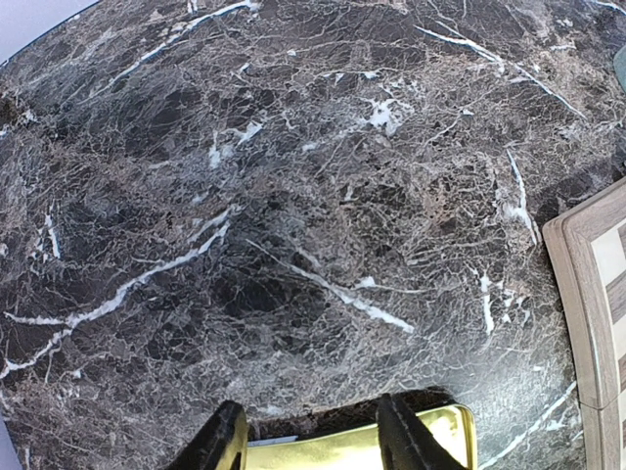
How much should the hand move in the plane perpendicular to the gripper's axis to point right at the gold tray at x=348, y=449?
Right: 1.0 inches and down: 4.3 inches
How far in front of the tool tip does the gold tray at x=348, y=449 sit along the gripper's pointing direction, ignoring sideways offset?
1.9 inches
